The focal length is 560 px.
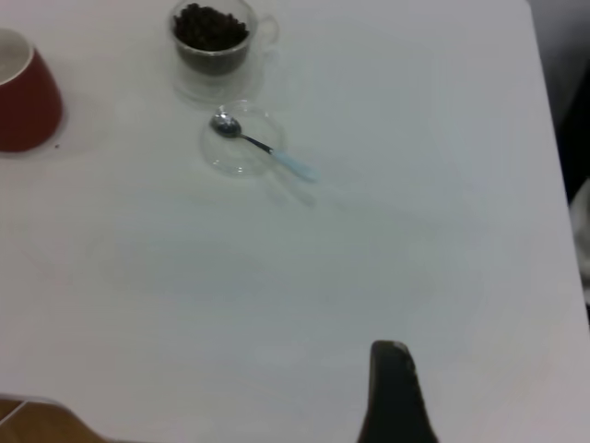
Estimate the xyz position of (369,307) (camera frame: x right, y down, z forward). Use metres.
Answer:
(0.069, 0.071, 0.491)

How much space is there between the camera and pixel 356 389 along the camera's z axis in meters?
0.456

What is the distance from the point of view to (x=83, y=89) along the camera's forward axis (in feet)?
1.927

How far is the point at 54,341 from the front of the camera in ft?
1.502

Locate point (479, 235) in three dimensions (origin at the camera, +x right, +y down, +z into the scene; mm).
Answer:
(180, 9, 534)

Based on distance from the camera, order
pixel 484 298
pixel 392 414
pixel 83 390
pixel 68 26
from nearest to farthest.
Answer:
pixel 392 414, pixel 83 390, pixel 484 298, pixel 68 26

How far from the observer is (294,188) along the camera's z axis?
0.547 metres

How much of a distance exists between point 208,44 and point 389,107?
201mm

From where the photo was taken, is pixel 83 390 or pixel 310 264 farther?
pixel 310 264

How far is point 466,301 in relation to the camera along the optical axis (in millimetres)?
500

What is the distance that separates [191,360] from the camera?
0.458 m

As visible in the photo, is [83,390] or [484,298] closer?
[83,390]

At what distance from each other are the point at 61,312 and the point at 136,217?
10.6cm

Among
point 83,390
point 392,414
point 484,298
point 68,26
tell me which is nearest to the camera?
point 392,414

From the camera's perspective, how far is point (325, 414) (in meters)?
0.445

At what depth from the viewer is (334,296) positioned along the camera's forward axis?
494mm

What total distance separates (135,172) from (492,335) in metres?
0.359

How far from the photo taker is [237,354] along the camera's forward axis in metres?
0.463

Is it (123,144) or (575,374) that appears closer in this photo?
(575,374)

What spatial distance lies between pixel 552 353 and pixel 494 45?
1.208 ft

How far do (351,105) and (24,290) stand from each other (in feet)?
1.200

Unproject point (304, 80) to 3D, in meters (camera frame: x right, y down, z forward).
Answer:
(0.016, -0.160, 0.616)

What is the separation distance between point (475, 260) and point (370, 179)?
0.126 metres
